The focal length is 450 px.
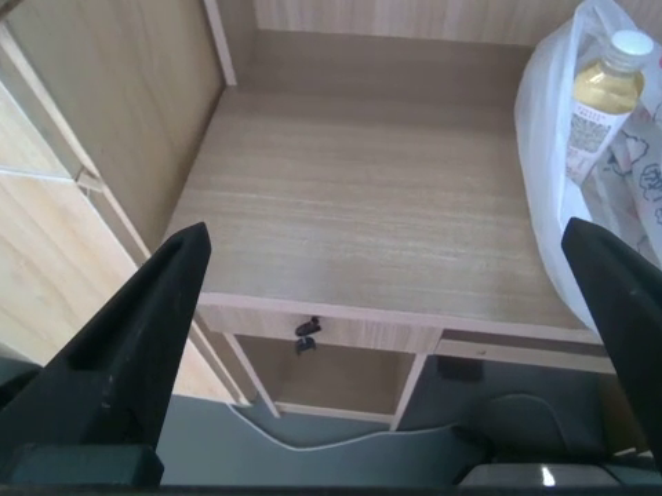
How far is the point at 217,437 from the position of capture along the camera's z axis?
1005 mm

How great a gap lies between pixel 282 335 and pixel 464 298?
0.224 metres

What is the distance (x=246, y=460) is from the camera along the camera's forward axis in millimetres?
976

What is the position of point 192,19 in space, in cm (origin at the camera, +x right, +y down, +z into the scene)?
(-15.7, -25.8, 52.6)

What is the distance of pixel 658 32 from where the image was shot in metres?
0.632

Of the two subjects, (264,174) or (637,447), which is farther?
(637,447)

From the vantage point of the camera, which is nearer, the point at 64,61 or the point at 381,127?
the point at 64,61

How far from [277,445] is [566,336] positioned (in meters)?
0.740

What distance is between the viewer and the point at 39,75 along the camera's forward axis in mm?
333

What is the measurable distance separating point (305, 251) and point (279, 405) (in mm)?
597

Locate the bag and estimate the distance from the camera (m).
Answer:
(618, 164), 0.527 m

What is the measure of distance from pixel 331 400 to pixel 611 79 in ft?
2.475

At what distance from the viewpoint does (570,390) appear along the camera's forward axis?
3.424ft

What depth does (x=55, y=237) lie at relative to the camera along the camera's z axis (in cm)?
48.7

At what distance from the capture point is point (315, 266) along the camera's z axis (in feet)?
1.519

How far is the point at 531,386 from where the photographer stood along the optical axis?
1.052 metres

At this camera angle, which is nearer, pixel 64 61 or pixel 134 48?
pixel 64 61

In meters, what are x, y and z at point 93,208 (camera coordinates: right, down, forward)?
(-0.219, -0.036, 0.426)
